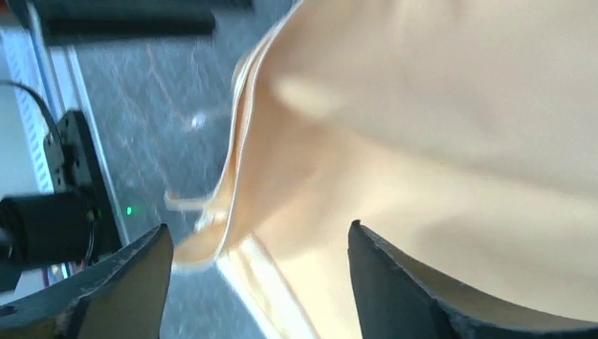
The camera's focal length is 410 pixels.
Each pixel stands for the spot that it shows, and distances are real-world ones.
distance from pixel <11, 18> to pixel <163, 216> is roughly 18.5 centimeters
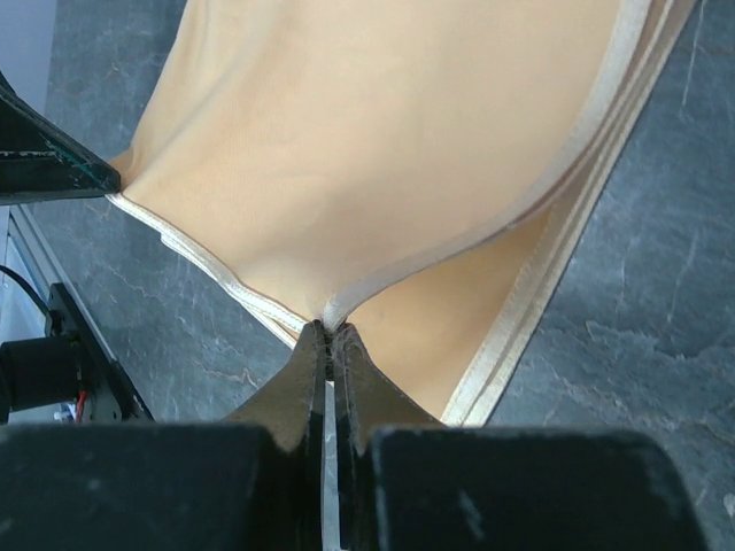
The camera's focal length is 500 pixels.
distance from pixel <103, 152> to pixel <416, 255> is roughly 34.5 centimeters
